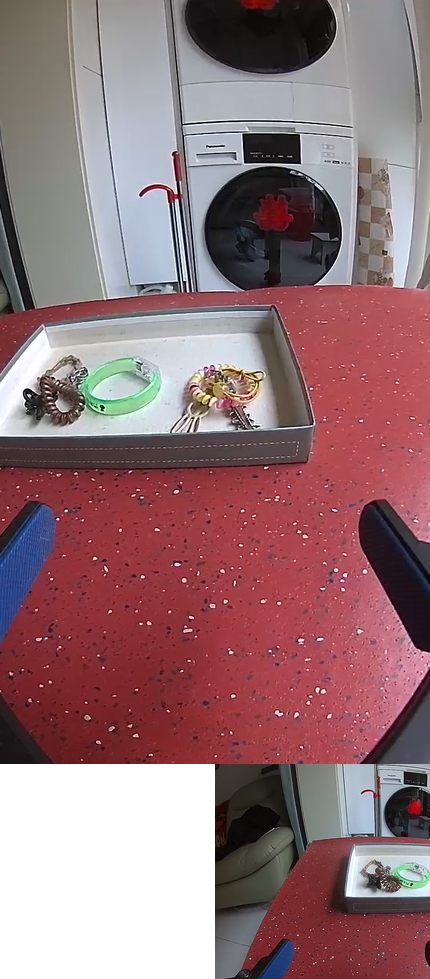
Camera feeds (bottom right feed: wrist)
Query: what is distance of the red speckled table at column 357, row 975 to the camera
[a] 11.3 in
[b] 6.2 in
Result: b
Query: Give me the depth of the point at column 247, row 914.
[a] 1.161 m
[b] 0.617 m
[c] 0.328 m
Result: a
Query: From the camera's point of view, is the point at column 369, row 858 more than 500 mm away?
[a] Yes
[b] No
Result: b
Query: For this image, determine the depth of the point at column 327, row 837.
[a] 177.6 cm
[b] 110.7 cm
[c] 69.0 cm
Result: b
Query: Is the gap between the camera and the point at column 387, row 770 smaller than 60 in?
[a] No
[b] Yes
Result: b
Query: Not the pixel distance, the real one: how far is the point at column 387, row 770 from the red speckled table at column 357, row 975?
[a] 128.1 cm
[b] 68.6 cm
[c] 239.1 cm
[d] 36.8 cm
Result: a
